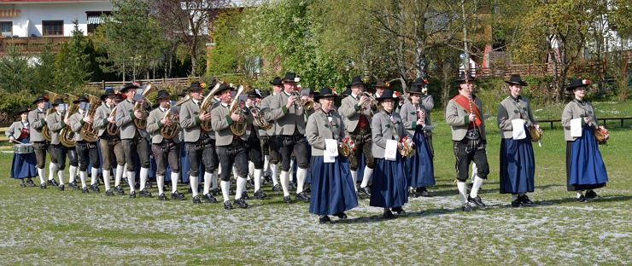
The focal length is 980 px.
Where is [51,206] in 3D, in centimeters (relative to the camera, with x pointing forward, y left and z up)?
(1755, 472, -132)

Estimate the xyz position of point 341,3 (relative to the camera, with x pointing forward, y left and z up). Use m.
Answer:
(39.78, -1.02, 5.23)

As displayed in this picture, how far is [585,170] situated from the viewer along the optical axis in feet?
51.3

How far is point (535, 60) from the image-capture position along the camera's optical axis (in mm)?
41906

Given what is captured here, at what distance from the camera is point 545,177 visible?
68.7ft

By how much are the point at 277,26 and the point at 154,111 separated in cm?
3686

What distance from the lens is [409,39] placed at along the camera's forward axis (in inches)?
1596

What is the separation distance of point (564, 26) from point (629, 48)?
1922cm

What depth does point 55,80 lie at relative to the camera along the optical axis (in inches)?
2084

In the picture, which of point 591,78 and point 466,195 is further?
point 591,78

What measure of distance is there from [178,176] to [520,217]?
25.4ft

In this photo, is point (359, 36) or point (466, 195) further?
point (359, 36)

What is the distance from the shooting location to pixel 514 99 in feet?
50.9

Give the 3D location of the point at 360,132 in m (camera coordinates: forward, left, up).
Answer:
(17.47, -0.80, 0.01)

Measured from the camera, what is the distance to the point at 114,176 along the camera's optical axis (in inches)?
804

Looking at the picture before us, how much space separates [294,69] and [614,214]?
39154mm

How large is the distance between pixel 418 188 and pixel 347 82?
3432cm

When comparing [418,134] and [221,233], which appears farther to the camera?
[418,134]

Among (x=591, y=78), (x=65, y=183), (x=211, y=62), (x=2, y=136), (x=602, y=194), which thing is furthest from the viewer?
(x=211, y=62)

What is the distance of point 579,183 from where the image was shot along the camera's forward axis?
15.6m

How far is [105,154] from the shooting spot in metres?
19.6

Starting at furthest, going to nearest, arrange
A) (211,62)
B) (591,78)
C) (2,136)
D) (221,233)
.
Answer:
(211,62)
(591,78)
(2,136)
(221,233)

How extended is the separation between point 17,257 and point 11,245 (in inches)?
39.6
